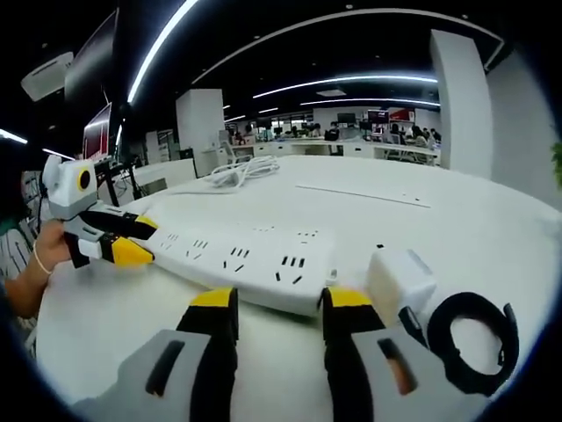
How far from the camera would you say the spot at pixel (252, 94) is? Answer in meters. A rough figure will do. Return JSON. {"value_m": 4.75}
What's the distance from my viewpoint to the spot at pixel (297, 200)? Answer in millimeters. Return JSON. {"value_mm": 340}
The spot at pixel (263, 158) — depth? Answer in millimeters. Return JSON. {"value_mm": 578}
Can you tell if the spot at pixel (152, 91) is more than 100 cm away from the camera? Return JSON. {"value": true}
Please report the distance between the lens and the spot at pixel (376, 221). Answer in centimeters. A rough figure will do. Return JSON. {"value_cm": 23}
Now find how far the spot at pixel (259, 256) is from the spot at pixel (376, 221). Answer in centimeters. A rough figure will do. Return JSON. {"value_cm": 18}
